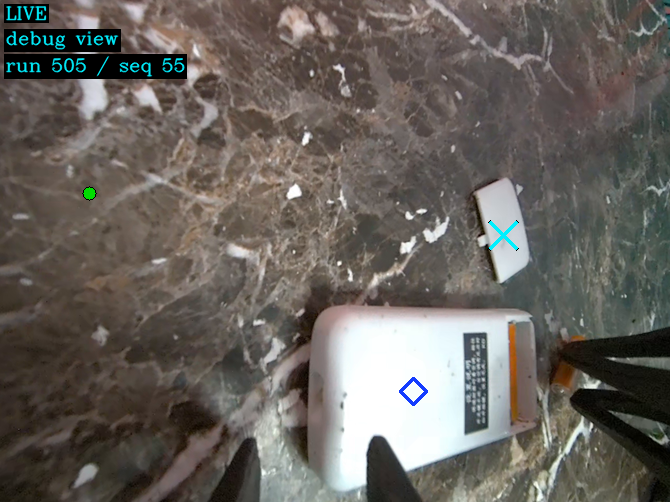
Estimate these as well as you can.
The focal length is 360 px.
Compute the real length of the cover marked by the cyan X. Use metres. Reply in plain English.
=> In real life, the cover marked by the cyan X is about 0.050 m long.
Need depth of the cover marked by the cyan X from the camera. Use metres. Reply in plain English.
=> The cover marked by the cyan X is at a depth of 0.193 m.
